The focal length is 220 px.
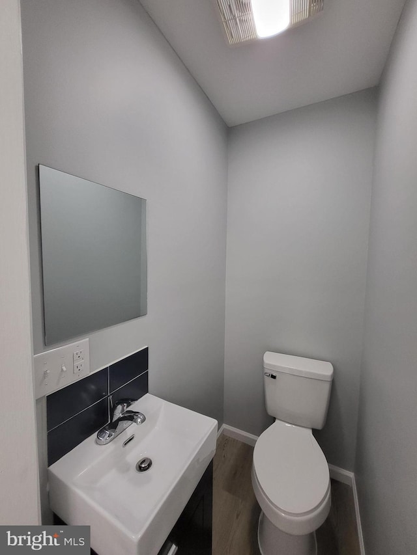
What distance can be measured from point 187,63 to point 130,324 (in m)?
1.50

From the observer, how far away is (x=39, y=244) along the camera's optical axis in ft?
2.32

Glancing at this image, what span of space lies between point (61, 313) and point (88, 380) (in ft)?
0.96

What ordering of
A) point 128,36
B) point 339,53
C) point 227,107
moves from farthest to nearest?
1. point 227,107
2. point 339,53
3. point 128,36

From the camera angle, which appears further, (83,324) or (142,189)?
(142,189)

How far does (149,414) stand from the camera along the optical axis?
3.32ft

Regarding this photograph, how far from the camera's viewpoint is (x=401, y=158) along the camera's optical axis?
0.91 meters

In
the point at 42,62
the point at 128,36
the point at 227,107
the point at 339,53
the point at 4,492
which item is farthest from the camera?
the point at 227,107

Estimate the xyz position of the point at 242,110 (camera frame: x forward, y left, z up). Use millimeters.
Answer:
(1615, -250, 1226)

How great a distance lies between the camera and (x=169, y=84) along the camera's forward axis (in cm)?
118

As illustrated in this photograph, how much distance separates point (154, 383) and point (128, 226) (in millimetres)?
824

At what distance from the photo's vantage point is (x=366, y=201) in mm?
1438

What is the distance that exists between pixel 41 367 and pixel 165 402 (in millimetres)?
596

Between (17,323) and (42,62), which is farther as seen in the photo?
(42,62)

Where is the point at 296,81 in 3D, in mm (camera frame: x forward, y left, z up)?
(1354, -542, 1207)

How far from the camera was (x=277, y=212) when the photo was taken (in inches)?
66.0

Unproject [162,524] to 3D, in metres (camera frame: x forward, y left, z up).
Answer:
(0.64, 0.13, -0.71)

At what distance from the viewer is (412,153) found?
80 cm

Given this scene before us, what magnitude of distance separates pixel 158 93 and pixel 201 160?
46 centimetres

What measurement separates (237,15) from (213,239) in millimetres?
1124

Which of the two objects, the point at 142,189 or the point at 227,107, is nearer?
the point at 142,189

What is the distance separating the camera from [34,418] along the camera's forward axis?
49 centimetres

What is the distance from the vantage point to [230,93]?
1.47 m
